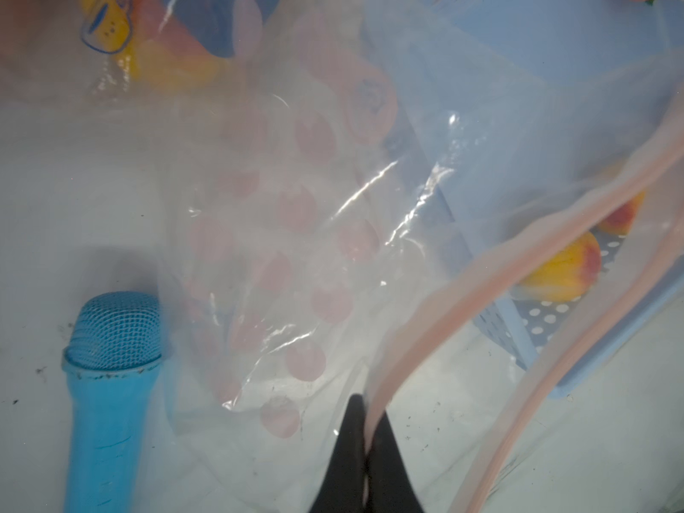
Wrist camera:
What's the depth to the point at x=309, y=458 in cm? 24.0 cm
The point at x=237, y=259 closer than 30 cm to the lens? yep
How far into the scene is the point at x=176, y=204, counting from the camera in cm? 19.8 cm
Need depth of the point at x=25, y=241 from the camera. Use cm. 18.7 cm
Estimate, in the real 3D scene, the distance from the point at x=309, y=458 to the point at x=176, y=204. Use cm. 20.7 cm
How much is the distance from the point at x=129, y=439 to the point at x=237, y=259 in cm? 11.5 cm
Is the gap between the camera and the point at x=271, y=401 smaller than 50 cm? yep
